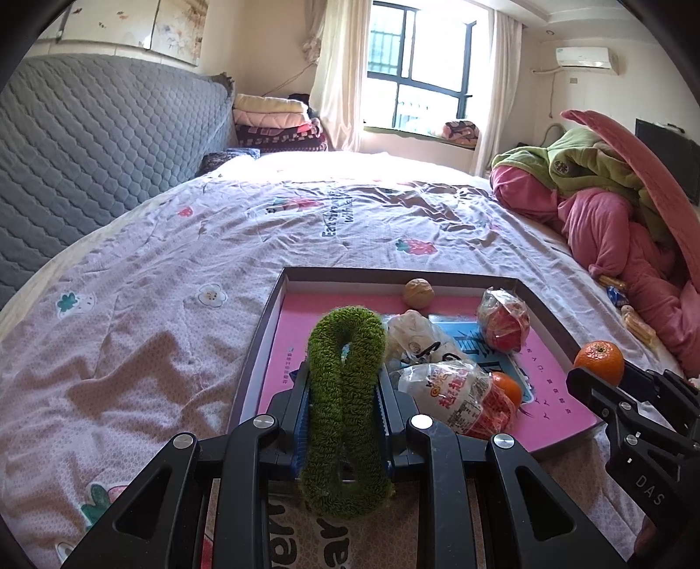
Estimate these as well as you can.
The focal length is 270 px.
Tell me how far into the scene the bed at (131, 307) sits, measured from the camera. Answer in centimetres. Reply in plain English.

From where the picture was taken, the bed at (131, 307) is about 23.2 cm away.

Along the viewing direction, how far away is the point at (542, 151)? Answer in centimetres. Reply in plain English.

The point at (542, 151) is at a depth of 70.2 cm.

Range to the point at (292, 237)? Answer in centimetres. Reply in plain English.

The distance between the lens and the point at (292, 237) is 40.9 cm.

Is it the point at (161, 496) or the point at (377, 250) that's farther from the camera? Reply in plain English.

Of the point at (161, 496) and the point at (377, 250), the more remote from the camera is the point at (377, 250).

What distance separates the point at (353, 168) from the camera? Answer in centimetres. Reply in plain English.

Measured from the camera, the point at (353, 168) is 92.6 cm away.

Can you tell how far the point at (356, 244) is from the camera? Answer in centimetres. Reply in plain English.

The depth of the point at (356, 244) is 41.2 cm.

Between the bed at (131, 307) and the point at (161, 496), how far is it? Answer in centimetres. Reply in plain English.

The distance separating the point at (161, 496) and the bed at (131, 307) is roughly 27.2 cm.

